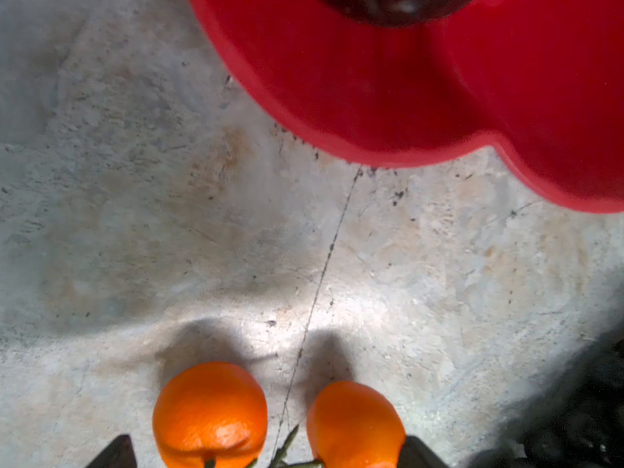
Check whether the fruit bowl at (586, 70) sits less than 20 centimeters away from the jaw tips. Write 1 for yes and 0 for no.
1

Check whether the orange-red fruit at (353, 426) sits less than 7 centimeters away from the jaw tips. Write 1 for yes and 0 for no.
1

